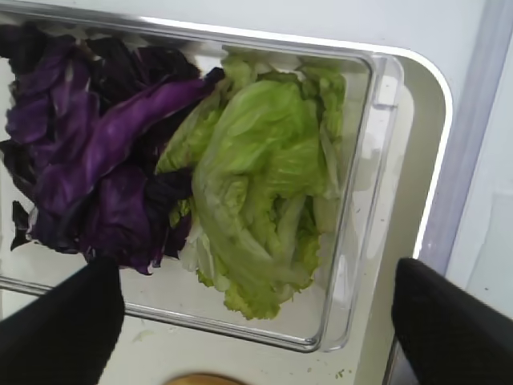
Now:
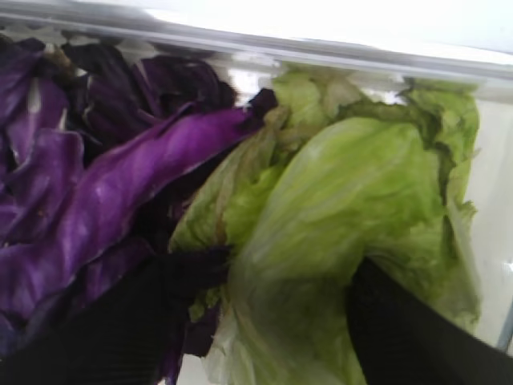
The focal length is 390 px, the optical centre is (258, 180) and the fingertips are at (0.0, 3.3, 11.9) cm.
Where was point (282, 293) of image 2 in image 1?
[223, 187]
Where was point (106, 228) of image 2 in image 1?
[114, 154]
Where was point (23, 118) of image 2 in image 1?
[62, 84]
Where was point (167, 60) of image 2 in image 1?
[154, 49]
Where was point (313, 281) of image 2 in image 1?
[241, 180]
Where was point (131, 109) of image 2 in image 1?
[130, 80]
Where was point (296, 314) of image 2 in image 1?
[232, 201]
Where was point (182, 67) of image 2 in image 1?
[163, 53]
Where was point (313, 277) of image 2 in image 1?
[239, 174]
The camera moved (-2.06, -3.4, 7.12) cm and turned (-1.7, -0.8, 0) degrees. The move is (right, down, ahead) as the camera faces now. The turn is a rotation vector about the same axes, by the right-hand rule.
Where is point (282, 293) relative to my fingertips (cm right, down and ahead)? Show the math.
Same point in image 1: (223, 187)
Lens distortion: small
Without the rotation = (223, 187) rotated by (1.7, 0.8, 0) degrees = (228, 175)
Disparity in y = 175 - 293 = -118 px
Pixels from centre = 175 - 180 = -5 px
Depth = (focal length · move down - pixels from centre · move ahead) / disparity = (390 · (-3.4) - (-5) · 7.12) / (-118) = (-1326 - (-35.6)) / (-118) = -1290.4 / (-118) = 10.9 cm
Right of the camera = (x - centre x) · depth / focal length = (282 - 258) · 10.9 / 390 = 0.7 cm
Down from the camera = (y - centre y) · depth / focal length = (293 - 180) · 10.9 / 390 = 3.2 cm
Offset = (right, down, depth) - fingertips = (0.7, 3.2, 10.9) - (0.0, 3.3, 11.9) = (0.7, -0.1, -1.0) cm
Would closing now pinch that exact spot? yes
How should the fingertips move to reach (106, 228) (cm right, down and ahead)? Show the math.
Same point in image 1: (114, 154)
Lens distortion: small
Without the rotation = (114, 154) rotated by (1.7, 0.8, 0) degrees = (120, 143)
Disparity in y = 143 - 228 = -85 px
Pixels from centre = 143 - 180 = -37 px
Depth = (focal length · move down - pixels from centre · move ahead) / disparity = (390 · (-3.4) - (-37) · 7.12) / (-85) = (-1326 - (-263.44)) / (-85) = -1062.56 / (-85) = 12.5 cm
Right of the camera = (x - centre x) · depth / focal length = (106 - 258) · 12.5 / 390 = -4.9 cm
Down from the camera = (y - centre y) · depth / focal length = (228 - 180) · 12.5 / 390 = 1.5 cm
Offset = (right, down, depth) - fingertips = (-4.9, 1.5, 12.5) - (0.0, 3.3, 11.9) = (-4.9, -1.8, 0.6) cm
Would closing now pinch that exact spot? maybe
